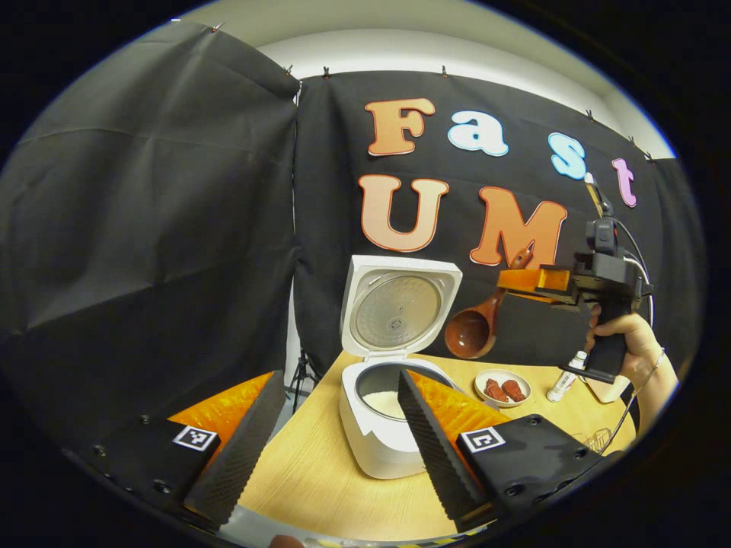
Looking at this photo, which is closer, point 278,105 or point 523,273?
point 523,273

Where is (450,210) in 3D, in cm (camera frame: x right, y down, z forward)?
(28.0, -23.3, 73.6)

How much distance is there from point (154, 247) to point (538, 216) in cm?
111.2

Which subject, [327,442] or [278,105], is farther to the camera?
[278,105]

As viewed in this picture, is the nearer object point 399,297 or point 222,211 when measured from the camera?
point 399,297

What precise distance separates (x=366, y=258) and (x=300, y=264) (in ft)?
2.130

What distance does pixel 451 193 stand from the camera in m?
0.723

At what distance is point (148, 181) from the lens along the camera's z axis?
12.41 inches

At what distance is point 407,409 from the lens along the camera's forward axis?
0.119 meters

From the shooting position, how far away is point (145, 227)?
1.112 ft

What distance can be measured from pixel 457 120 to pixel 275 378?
947mm

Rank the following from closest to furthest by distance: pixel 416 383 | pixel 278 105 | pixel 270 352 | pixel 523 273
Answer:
pixel 416 383 < pixel 523 273 < pixel 278 105 < pixel 270 352

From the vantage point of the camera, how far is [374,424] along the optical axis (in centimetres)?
31.6

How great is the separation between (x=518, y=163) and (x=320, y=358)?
125.0 cm

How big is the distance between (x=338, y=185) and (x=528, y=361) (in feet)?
3.624

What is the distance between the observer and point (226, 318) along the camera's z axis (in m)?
0.638

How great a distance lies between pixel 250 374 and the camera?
2.619 feet

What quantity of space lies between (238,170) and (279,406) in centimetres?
68.7

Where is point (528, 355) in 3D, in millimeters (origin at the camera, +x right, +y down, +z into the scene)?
(685, 375, 787)

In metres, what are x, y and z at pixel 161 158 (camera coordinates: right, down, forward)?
(-0.433, -0.293, 0.329)

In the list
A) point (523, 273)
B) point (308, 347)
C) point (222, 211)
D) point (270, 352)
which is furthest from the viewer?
point (308, 347)

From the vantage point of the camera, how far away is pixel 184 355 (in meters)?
0.484

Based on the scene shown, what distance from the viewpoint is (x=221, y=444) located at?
59 millimetres
